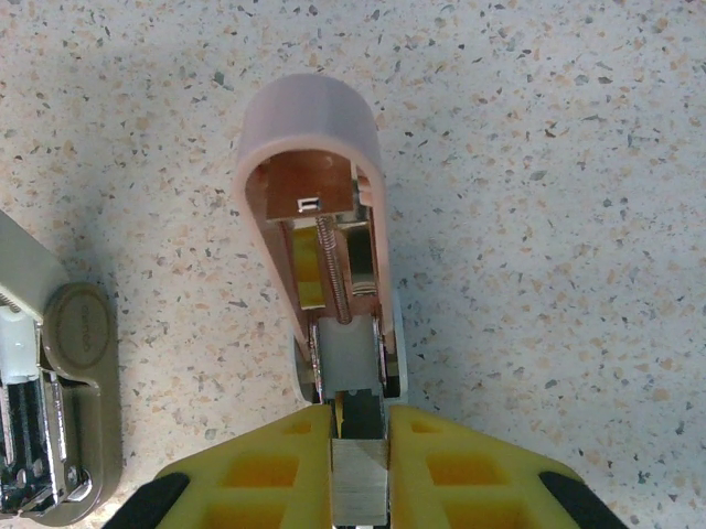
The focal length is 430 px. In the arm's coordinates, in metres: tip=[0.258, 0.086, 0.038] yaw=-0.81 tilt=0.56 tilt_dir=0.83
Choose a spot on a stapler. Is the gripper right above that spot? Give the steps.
Stapler: at (60, 397)
Going straight down, the gripper lands at: (362, 421)
Error right in the picture ≈ -0.078 m
Error up in the picture ≈ 0.004 m
Picture right, in the arm's axes = (cos(yaw), sin(yaw)) = (cos(-0.81), sin(-0.81)) = (0.689, -0.724)
Picture up, in the arm's axes = (-sin(yaw), cos(yaw)) = (0.724, 0.689)
Move = error right × picture right + error up × picture up = -0.078 × (0.689, -0.724) + 0.004 × (0.724, 0.689) = (-0.051, 0.059) m
New position = tip + move = (0.258, 0.086) + (-0.051, 0.059) = (0.207, 0.145) m
Distance to move = √((-0.051)² + 0.059²) = 0.078 m
Lined up (within 0.02 m)? 0.078 ≥ 0.02, so no
